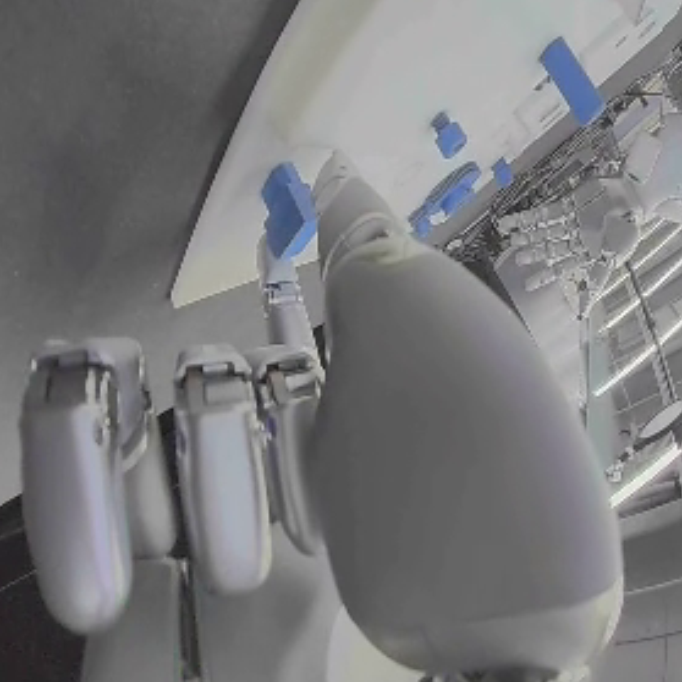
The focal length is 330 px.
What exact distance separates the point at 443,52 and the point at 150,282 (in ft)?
0.502

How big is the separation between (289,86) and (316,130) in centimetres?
2.2

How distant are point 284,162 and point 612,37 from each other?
0.865 ft

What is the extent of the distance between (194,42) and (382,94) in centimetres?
6.7

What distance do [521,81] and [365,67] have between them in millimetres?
117

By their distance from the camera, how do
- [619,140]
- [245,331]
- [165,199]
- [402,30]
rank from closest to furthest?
[402,30] < [165,199] < [245,331] < [619,140]

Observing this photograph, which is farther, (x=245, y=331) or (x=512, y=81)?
(x=245, y=331)

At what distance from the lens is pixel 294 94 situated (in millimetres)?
88

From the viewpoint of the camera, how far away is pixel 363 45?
7.8 centimetres

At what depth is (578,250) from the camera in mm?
365

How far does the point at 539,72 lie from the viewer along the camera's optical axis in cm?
13.9

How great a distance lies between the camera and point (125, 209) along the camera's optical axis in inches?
3.85

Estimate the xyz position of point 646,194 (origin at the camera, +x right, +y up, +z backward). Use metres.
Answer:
(0.363, 0.134, -0.268)

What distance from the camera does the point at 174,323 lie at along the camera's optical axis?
20.7 cm

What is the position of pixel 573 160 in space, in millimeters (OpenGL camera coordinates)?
(505, 310, -558)

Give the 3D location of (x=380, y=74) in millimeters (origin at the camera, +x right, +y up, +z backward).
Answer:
(12, 70, -93)

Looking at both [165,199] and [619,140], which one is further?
[619,140]

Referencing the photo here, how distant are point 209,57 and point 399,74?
64 millimetres

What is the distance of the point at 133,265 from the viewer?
0.127 m

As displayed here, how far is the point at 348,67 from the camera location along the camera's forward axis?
84 millimetres

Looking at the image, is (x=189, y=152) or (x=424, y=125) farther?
(x=424, y=125)

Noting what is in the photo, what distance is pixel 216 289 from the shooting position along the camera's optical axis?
0.198 metres

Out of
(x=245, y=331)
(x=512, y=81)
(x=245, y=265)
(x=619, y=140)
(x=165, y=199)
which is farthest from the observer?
(x=619, y=140)
